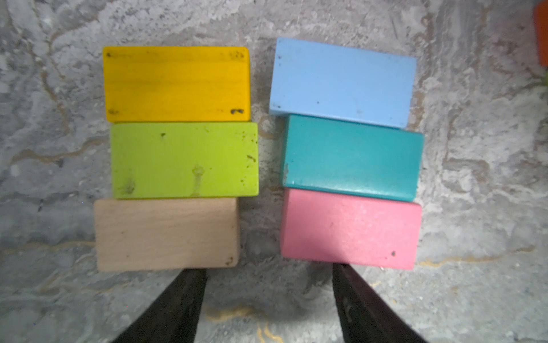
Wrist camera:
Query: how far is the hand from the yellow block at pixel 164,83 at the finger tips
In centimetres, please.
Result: The yellow block at pixel 164,83 is 9.3cm away.
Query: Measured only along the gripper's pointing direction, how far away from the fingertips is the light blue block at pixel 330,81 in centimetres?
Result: 2.4cm more.
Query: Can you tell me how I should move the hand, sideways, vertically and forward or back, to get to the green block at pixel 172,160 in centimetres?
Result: It needs 4.1cm to the left, 5.3cm up and 1.0cm forward.
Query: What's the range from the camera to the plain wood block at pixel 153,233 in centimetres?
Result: The depth is 8.2cm.
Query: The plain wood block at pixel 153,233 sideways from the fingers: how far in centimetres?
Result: Should be 5.0cm to the left.
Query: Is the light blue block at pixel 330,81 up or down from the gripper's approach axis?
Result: To aim directly at the light blue block at pixel 330,81, the end effector must shift, in its own frame, up.
